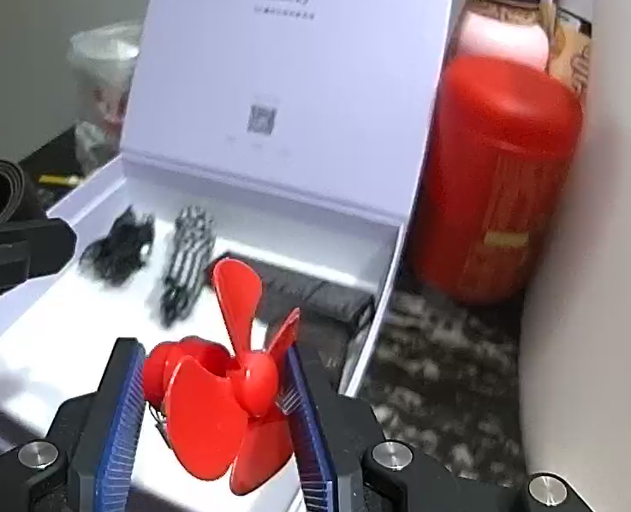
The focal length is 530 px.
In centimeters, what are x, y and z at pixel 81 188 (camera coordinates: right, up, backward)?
(-16.5, 4.7, -34.7)

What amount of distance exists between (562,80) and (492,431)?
25.5 cm

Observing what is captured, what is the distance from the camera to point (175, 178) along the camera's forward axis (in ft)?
1.244

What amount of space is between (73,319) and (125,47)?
212 millimetres

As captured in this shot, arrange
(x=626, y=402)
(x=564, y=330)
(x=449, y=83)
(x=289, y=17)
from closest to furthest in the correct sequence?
(x=626, y=402) < (x=564, y=330) < (x=449, y=83) < (x=289, y=17)

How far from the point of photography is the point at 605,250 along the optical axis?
23.1 centimetres

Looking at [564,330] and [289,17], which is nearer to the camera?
[564,330]

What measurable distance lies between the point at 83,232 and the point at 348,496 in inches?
13.36

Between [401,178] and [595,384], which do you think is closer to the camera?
[595,384]

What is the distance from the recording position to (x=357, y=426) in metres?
0.087

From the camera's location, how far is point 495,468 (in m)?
0.274

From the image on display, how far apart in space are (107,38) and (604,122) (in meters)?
0.359

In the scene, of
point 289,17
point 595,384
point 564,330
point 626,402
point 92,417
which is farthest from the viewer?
point 289,17

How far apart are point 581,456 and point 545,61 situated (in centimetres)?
28.8

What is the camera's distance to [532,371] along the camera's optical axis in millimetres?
301

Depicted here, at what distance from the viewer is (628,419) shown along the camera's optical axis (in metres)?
0.199

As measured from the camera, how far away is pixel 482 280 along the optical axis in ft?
1.160

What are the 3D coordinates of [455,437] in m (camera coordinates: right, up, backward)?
(0.085, -0.106, -0.289)

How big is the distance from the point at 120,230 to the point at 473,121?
250 millimetres

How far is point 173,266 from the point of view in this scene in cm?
32.3

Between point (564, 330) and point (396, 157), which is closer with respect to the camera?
point (564, 330)

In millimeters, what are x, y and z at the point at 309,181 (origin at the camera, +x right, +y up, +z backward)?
(-4, 50, -352)

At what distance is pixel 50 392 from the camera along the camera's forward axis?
278 millimetres
